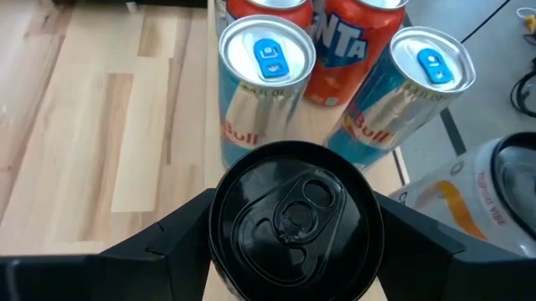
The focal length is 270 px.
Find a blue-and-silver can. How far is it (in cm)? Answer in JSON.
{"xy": [421, 75], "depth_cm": 15.6}
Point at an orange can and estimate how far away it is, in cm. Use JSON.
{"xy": [289, 12], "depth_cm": 18.7}
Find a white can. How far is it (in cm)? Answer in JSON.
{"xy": [475, 195], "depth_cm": 10.4}
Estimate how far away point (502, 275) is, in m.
0.047
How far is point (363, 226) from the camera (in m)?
0.088
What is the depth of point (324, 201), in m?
0.090
